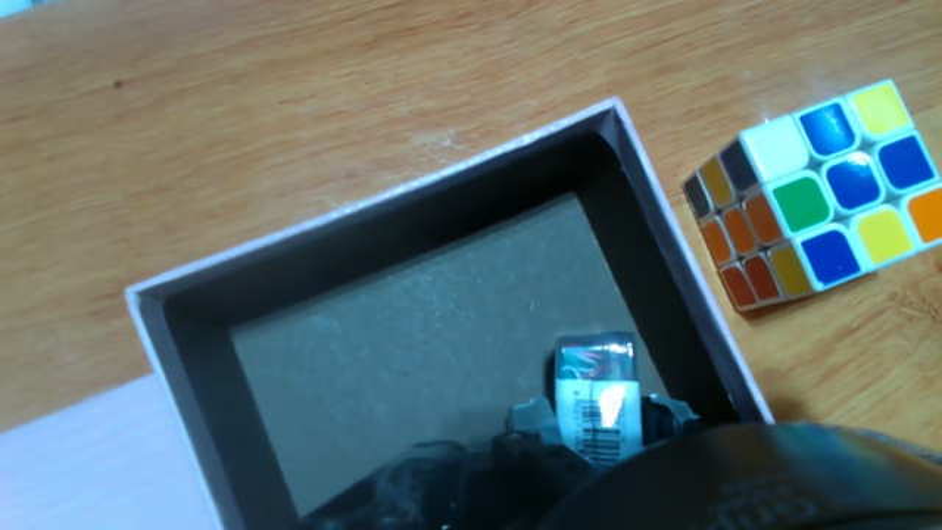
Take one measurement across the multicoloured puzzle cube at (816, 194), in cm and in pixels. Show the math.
Physical size ≈ 5.4 cm
Edges: (785, 117), (850, 280)
Size in the image = √((850 − 785)² + (280 − 117)²) = 175 px
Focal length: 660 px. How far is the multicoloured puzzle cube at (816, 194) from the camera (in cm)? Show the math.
Depth = focal length × physical size / size in the image = 660 × 5.4 / 175 = 20.4 cm
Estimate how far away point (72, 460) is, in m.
0.21
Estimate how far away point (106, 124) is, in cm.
25.7
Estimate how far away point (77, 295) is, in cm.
24.7
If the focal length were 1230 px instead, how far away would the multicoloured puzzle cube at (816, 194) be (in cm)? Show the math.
Depth = focal length × physical size / size in the image = 1230 × 5.4 / 175 = 38.0 cm
